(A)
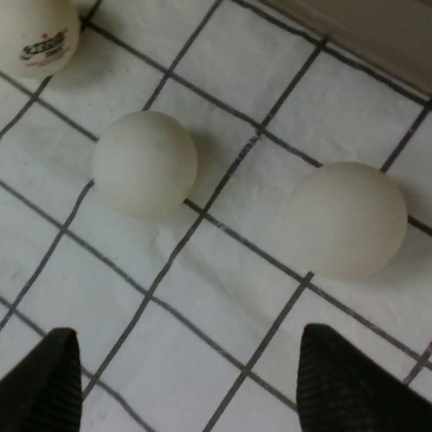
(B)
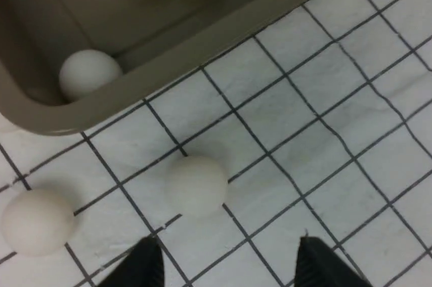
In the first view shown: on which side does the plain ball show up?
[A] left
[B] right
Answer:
A
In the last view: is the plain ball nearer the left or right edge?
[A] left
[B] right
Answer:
A
